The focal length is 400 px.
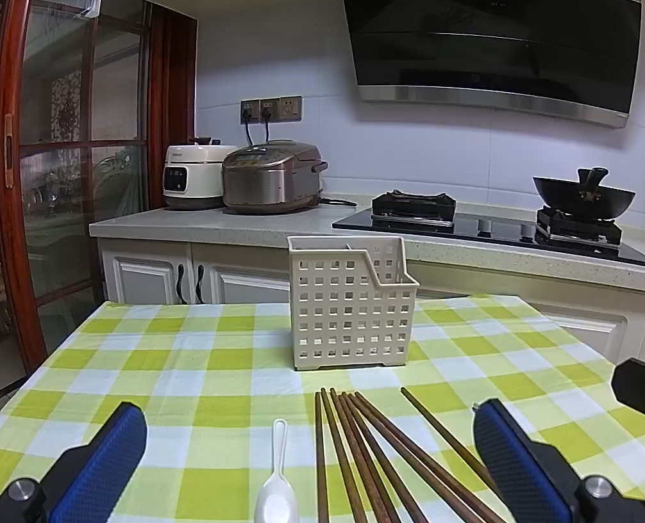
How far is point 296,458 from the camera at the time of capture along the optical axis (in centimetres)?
31.2

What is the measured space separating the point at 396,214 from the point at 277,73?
80.0cm

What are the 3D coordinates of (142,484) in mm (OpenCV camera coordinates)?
(-147, 180, 262)

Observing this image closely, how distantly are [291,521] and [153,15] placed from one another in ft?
5.824

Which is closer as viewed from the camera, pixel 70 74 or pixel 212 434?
pixel 212 434

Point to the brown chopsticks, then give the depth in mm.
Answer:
(376,500), 259 mm

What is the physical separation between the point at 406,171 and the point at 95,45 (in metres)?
1.234

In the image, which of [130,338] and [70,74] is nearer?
[130,338]

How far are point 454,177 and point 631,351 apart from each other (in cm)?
80.9

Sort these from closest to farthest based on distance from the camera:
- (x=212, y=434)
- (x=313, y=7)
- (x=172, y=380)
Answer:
(x=212, y=434), (x=172, y=380), (x=313, y=7)

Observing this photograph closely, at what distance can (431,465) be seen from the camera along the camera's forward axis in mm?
296

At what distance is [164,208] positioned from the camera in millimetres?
1383

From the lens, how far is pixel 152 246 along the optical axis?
40.81 inches

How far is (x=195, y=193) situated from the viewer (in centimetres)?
124.6

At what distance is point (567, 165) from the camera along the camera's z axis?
1127 mm

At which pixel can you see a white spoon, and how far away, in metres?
(277,513), 0.231 metres

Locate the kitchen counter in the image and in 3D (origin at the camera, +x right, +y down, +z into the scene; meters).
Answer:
(209, 222), at (-0.296, -0.106, 1.017)

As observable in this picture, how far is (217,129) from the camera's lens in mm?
1529

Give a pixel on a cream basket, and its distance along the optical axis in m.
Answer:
[351,308], 0.449 m

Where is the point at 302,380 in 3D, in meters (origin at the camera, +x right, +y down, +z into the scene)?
(-0.023, 0.136, 0.440)

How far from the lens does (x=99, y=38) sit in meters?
1.131
